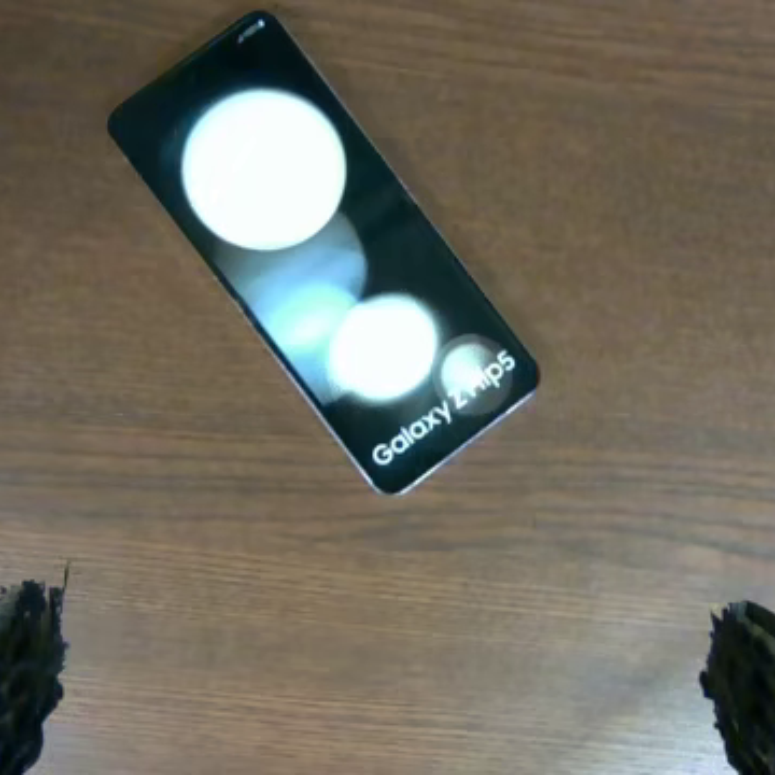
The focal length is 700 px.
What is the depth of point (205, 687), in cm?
24.3
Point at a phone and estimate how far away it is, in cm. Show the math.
Pixel: (252, 153)
Edge pixels: (183, 61), (467, 442)
Span in the image = sqrt((467 - 183)^2 + (442 - 61)^2) = 475 px
Actual span: about 16.5 cm
Distance from the camera = focal length * actual span / span in the image = 700 * 16.5 / 475 = 24.3 cm
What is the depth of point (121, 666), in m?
0.242
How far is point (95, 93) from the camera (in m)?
0.247
